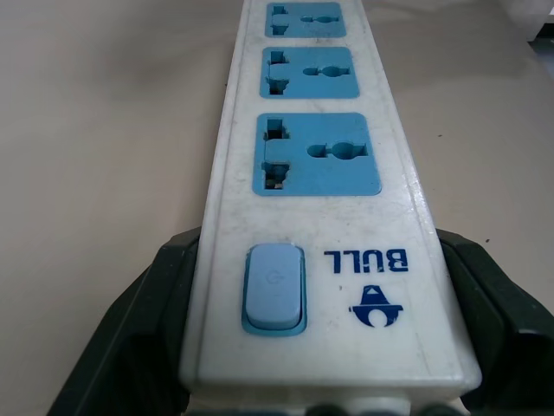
Find the depth of the pale blue button. Answer in centimetres. A rough figure will do.
Answer: 7cm
What would the pale blue button measure tip to tip, in centimetres? A rough figure will do.
Answer: 2cm
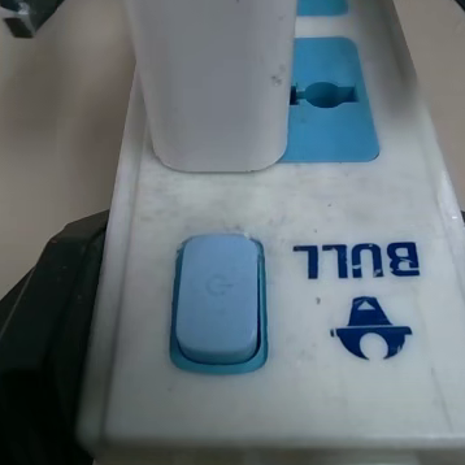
Find the depth of the blue button. Answer in centimetres. A rough figure will do.
Answer: 7cm
What would the blue button measure tip to tip, in centimetres? A rough figure will do.
Answer: 2cm
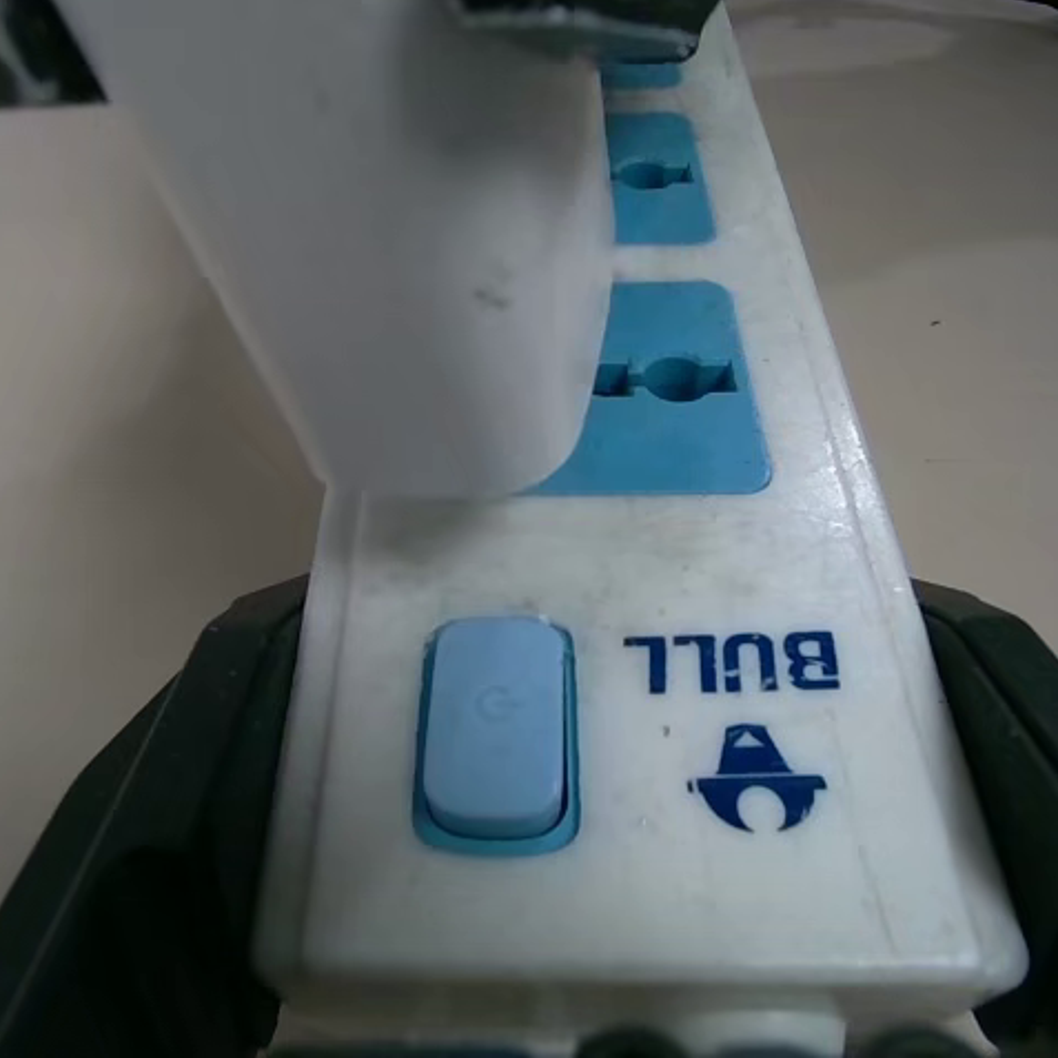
Find the depth of the power strip. Answer in centimetres. A rough figure will do.
Answer: 7cm
